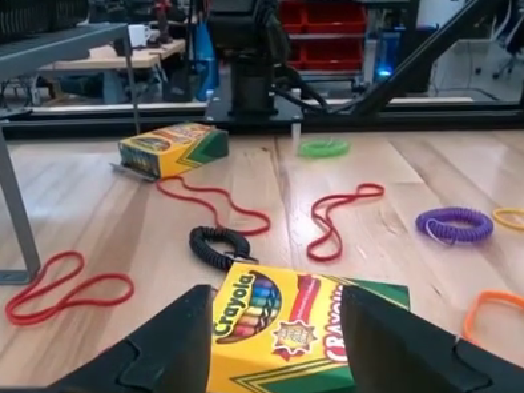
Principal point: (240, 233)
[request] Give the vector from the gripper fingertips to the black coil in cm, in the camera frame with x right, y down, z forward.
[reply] (-2.6, -1.2, 21.2)
